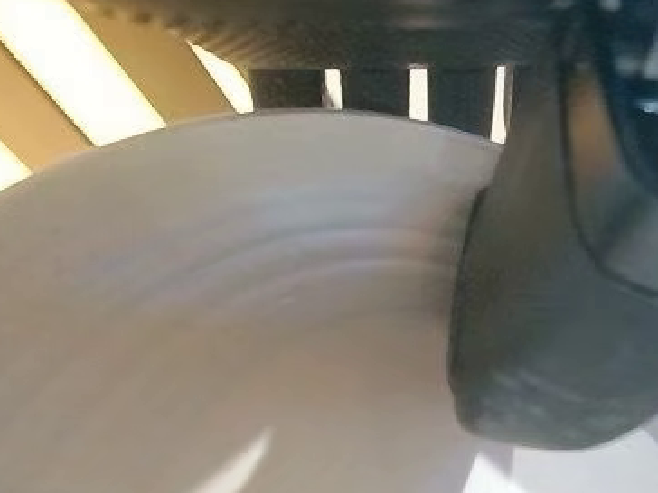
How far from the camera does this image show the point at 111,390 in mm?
73

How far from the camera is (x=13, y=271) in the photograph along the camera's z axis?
0.07 metres

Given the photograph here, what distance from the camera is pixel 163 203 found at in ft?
0.22

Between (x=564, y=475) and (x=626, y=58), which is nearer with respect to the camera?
(x=626, y=58)

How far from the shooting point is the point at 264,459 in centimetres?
8.7

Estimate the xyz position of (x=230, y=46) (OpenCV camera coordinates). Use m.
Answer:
(-0.012, -0.024, 0.069)

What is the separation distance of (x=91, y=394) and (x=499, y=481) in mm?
61

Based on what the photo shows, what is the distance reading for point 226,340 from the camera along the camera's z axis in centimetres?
7.6

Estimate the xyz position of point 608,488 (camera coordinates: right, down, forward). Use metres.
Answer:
(0.047, 0.041, 0.087)

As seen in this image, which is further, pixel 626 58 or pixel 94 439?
pixel 94 439

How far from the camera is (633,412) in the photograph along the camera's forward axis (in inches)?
2.30

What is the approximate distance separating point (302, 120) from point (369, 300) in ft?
0.09

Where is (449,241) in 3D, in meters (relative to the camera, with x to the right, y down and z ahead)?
(0.016, -0.001, 0.073)

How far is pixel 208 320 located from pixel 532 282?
0.135ft

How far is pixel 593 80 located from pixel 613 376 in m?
0.03

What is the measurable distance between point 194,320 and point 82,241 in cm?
1.6

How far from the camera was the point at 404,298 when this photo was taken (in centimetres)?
7.8

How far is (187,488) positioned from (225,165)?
0.141 ft

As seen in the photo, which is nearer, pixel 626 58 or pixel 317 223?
pixel 626 58

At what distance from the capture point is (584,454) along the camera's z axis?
8.5 cm

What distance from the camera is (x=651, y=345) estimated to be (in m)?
0.05
